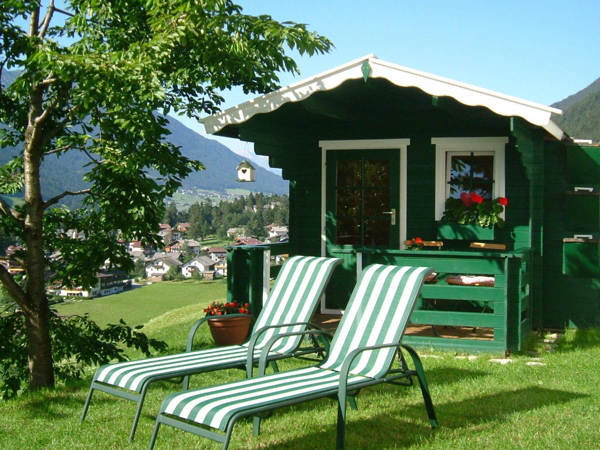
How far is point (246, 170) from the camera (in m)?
9.750
